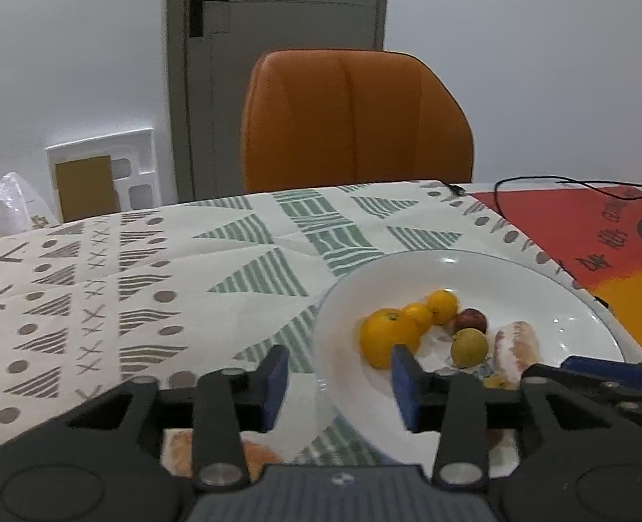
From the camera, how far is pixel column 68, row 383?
approx. 222 millimetres
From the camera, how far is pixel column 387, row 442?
approx. 185 millimetres
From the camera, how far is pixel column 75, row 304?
approx. 296 millimetres
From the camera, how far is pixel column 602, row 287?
approx. 350 millimetres
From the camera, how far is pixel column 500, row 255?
approx. 375 millimetres
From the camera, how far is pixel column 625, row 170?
approx. 697 millimetres
